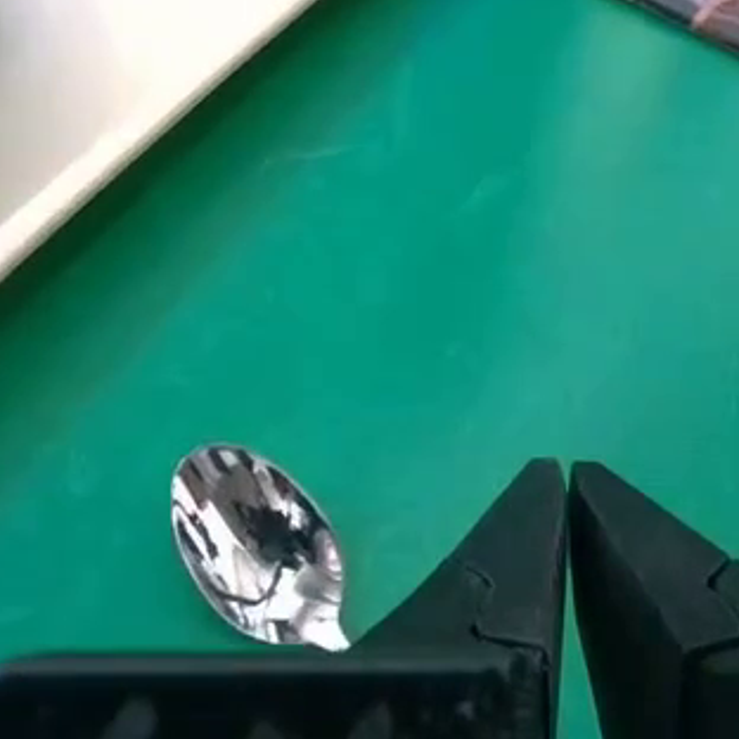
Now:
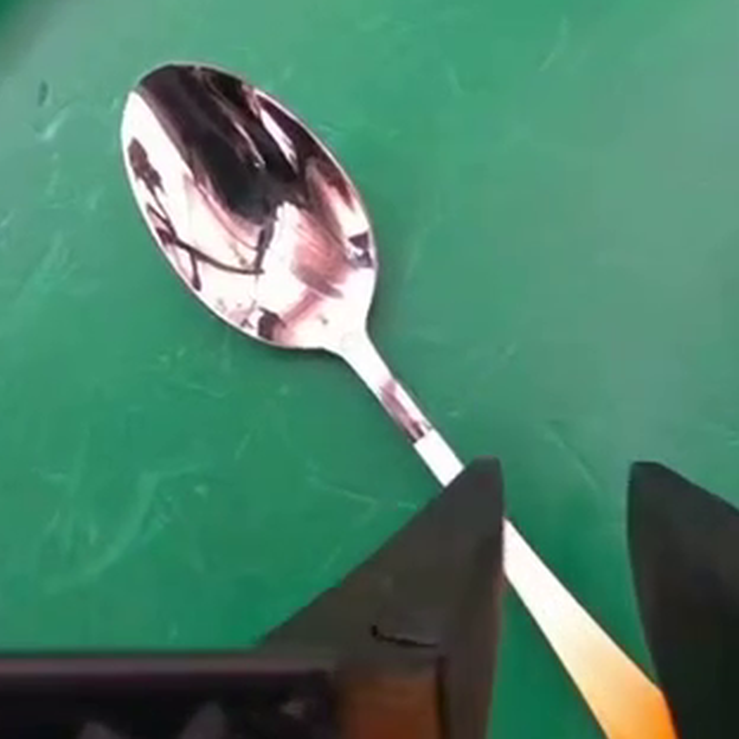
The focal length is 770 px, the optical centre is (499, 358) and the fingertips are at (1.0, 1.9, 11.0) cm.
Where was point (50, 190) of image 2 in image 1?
[82, 531]
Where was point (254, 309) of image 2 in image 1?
[266, 620]
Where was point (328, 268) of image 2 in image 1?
[321, 583]
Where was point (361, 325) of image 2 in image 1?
[336, 620]
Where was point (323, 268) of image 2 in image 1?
[318, 583]
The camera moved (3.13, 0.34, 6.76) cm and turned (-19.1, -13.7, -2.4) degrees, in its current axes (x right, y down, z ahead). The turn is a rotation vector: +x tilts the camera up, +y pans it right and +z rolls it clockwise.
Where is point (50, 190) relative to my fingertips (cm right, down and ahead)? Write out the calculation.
In image 1: (82, 531)
Lens distortion: small
Without the rotation = (82, 531) rotated by (19.1, 13.7, 2.4) degrees = (301, 254)
Disparity in x = 301 - 50 = 251 px
Pixels from centre = 301 - 499 = -198 px
Depth = (focal length * move right - pixels from centre * move ahead) / disparity = (770 * 3.13 - (-198) * 6.76) / 251 = (2410.1 - (-1338.48)) / 251 = 3748.58 / 251 = 14.9 cm
Right of the camera = (x - centre x) * depth / focal length = (50 - 499) * 14.9 / 770 = -8.7 cm
Down from the camera = (y - centre y) * depth / focal length = (190 - 358) * 14.9 / 770 = -3.3 cm
Offset = (right, down, depth) - fingertips = (-8.7, -3.3, 14.9) - (1.0, 1.9, 11.0) = (-9.7, -5.2, 3.9) cm
Between the fingers? no
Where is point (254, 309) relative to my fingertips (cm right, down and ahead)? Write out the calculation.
In image 1: (266, 620)
Lens distortion: small
Without the rotation = (266, 620) rotated by (19.1, 13.7, 2.4) degrees = (460, 343)
Disparity in x = 460 - 254 = 206 px
Pixels from centre = 460 - 499 = -39 px
Depth = (focal length * move right - pixels from centre * move ahead) / disparity = (770 * 3.13 - (-39) * 6.76) / 206 = (2410.1 - (-263.64)) / 206 = 2673.74 / 206 = 13.0 cm
Right of the camera = (x - centre x) * depth / focal length = (254 - 499) * 13.0 / 770 = -4.1 cm
Down from the camera = (y - centre y) * depth / focal length = (309 - 358) * 13.0 / 770 = -0.8 cm
Offset = (right, down, depth) - fingertips = (-4.1, -0.8, 13.0) - (1.0, 1.9, 11.0) = (-5.1, -2.7, 2.0) cm
Between the fingers? no
